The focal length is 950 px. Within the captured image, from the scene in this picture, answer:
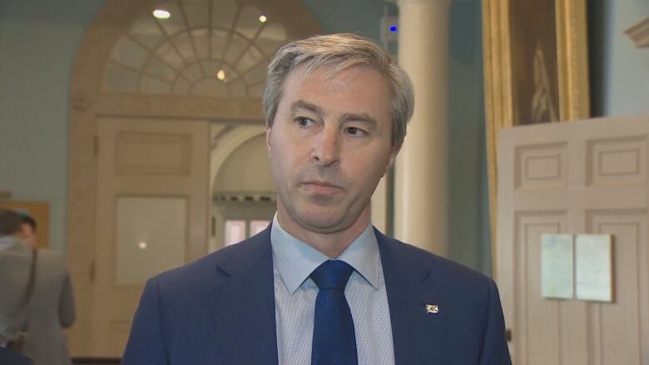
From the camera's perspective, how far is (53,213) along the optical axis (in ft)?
35.9

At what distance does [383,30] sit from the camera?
441 inches

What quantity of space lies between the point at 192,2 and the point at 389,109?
999 centimetres

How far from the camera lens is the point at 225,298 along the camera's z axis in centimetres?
184

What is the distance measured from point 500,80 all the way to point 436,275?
5.78m

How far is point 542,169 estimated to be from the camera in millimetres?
6398

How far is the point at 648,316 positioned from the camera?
5426 millimetres

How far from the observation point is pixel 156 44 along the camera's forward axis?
11.4 meters

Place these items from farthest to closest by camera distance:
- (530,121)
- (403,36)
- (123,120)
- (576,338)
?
1. (123,120)
2. (403,36)
3. (530,121)
4. (576,338)

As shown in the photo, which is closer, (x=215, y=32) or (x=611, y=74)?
(x=611, y=74)

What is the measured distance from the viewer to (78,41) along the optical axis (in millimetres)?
11219

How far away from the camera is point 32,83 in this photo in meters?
11.1

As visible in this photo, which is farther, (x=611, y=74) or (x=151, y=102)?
(x=151, y=102)

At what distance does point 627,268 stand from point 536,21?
7.52ft

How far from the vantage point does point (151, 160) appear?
443 inches

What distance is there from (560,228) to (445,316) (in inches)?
178

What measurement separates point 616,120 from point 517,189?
1.21 metres

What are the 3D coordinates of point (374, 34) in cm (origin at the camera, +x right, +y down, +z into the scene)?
(61, -184, 1178)

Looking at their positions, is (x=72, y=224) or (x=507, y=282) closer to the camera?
(x=507, y=282)

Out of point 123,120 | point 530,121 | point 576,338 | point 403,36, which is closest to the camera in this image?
point 576,338

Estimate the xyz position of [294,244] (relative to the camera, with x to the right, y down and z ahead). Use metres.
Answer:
(-0.06, 0.12, 1.88)

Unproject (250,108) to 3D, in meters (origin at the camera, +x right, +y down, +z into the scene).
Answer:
(-0.91, -0.90, 11.57)

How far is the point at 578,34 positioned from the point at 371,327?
493 cm
